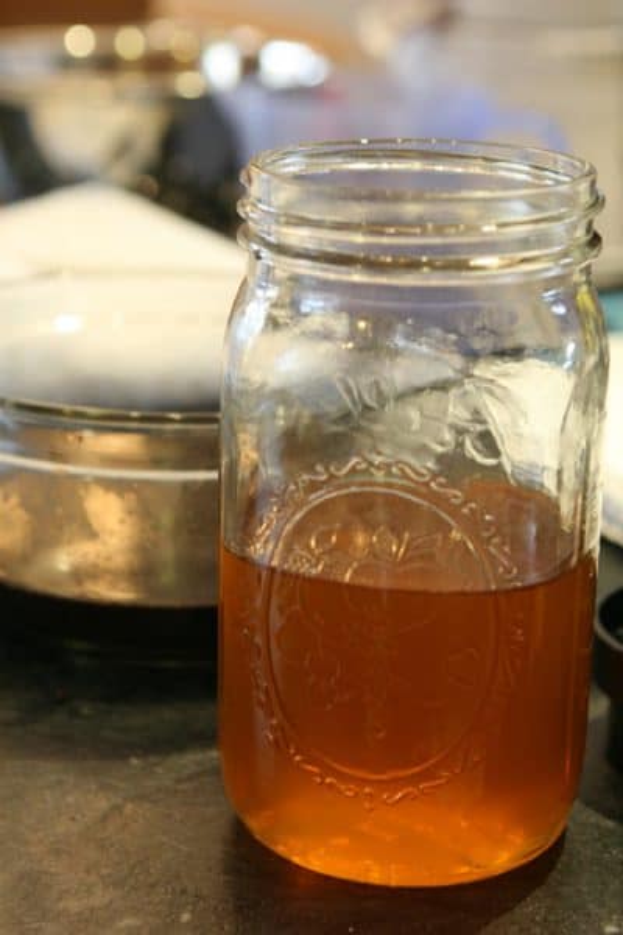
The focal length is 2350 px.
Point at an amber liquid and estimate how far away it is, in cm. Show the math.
Location: (404, 716)
Endpoints: (220, 706), (584, 728)
Apparent size = sqrt((584 - 220)**2 + (728 - 706)**2) = 365 px
Physical size ~ 9.0 cm
Distance from the camera = focal length * physical size / apparent size = 2350 * 9.0 / 365 = 57.9 cm
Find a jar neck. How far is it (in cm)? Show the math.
Location: (421, 209)
Endpoints: (240, 203), (595, 212)
Apparent size = sqrt((595 - 240)**2 + (212 - 203)**2) = 355 px
Physical size ~ 8.7 cm
Distance from the camera = focal length * physical size / apparent size = 2350 * 8.7 / 355 = 57.6 cm
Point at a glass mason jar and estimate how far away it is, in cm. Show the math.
Location: (413, 508)
Endpoints: (394, 882), (432, 141)
Apparent size = sqrt((432 - 394)**2 + (882 - 141)**2) = 742 px
Physical size ~ 18.6 cm
Distance from the camera = focal length * physical size / apparent size = 2350 * 18.6 / 742 = 58.9 cm
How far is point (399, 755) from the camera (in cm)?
57.9
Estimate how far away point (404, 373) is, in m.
0.60
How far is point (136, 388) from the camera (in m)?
0.79
